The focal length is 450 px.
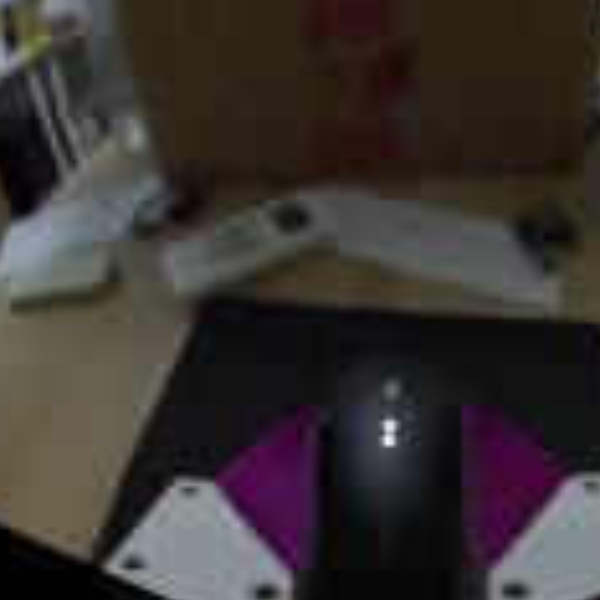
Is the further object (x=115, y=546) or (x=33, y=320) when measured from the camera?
(x=33, y=320)

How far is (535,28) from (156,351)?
358mm

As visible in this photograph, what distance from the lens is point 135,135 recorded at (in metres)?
0.491

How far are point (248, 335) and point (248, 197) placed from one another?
0.550 feet

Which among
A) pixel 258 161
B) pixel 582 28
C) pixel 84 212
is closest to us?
pixel 582 28

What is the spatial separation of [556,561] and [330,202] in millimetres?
332

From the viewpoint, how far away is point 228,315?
11.20 inches

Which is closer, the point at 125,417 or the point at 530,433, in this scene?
the point at 530,433

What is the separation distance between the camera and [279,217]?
0.333 metres

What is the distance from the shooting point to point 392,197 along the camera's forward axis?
0.362 meters

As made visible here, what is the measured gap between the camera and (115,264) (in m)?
0.356

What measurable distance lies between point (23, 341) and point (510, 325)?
35.3 cm

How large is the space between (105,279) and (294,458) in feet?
0.869

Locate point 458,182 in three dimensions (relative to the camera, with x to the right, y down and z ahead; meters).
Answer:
(0.137, -0.102, 0.365)

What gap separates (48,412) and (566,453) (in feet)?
1.000

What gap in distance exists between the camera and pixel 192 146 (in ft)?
1.245

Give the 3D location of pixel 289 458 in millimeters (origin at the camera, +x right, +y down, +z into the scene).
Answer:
(-4, 44, 120)

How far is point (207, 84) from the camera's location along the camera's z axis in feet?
1.090

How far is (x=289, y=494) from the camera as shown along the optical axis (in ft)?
0.337

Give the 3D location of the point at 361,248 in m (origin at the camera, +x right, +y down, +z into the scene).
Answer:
(0.044, -0.037, 0.323)

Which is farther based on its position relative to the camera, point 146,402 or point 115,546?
point 146,402

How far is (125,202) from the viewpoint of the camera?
42.5 centimetres

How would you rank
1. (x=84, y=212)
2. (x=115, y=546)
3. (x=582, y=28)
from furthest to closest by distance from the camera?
1. (x=84, y=212)
2. (x=582, y=28)
3. (x=115, y=546)
